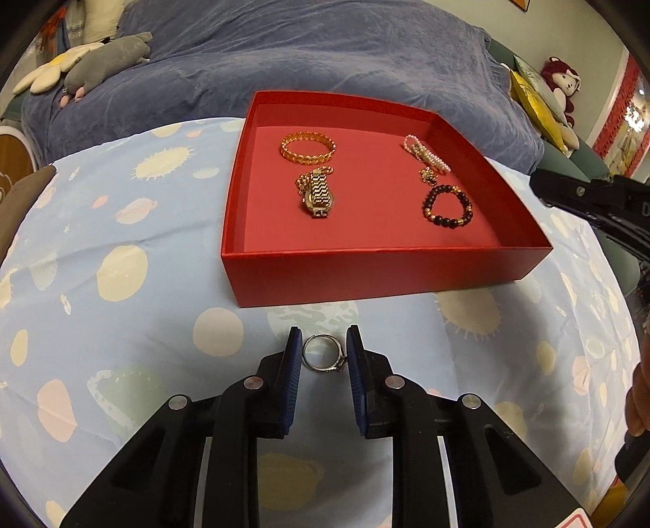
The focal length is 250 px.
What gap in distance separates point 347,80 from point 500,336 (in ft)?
2.368

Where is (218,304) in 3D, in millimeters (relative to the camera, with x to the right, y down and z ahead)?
(-62, 18, 135)

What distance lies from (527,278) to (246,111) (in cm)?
72.6

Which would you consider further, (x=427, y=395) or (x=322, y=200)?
(x=322, y=200)

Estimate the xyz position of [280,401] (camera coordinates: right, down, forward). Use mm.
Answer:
(-14, 40, 71)

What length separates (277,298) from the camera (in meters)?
0.133

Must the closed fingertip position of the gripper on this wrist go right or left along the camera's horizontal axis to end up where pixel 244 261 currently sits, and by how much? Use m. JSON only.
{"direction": "left", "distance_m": 0.034}

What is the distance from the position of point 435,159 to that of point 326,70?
1.790 feet

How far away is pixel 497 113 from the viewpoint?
69.7cm

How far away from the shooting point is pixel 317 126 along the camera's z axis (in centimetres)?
27.0

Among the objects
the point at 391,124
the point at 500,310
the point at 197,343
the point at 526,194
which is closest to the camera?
the point at 197,343

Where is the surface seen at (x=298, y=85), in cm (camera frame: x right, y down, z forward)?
(-7.8, -51.5, 54.7)

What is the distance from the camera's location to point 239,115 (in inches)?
22.50

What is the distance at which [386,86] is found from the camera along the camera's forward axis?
0.581 m

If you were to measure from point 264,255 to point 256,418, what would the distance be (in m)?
0.062

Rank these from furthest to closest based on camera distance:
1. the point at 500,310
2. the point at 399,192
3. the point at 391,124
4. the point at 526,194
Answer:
the point at 526,194 → the point at 391,124 → the point at 399,192 → the point at 500,310

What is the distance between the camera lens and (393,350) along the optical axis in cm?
13.7

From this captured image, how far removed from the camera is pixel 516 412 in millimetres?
119

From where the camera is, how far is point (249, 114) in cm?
18.1

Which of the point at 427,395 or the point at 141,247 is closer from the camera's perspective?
the point at 427,395

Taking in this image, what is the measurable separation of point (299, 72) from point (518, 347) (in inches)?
29.80

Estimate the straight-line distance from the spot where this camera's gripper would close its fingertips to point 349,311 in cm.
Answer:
2.4

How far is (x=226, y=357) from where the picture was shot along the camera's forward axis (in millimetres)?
119

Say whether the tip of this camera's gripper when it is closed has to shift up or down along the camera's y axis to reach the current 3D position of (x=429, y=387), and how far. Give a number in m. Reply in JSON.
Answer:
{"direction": "down", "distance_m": 0.032}

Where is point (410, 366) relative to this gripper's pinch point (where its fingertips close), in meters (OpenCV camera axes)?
(0.048, 0.019, 0.002)

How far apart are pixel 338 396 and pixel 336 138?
26.1cm

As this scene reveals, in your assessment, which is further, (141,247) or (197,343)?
(141,247)
